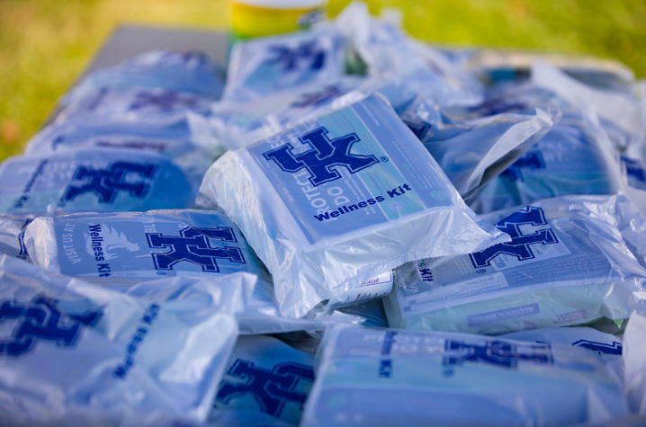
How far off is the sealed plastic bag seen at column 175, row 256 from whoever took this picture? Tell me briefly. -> Approximately 25.5 inches.
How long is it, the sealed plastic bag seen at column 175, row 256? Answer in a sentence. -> It measures roughly 9.4 inches.
